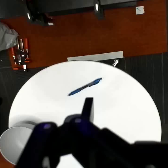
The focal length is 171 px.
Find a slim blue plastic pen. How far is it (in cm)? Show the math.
Position in the image: (85, 87)
Opposite edges: (67, 95), (102, 78)
Span in pixels = sqrt((102 - 67)^2 + (95 - 78)^2) = 39 px
Real span ≈ 14.4 cm
Distance from the camera = focal length * real span / span in pixels = 171 * 14.4 / 39 = 63.1 cm
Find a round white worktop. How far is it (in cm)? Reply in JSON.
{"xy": [38, 98], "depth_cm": 63.7}
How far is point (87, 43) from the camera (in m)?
1.339
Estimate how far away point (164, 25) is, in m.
1.308
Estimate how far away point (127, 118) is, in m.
0.673
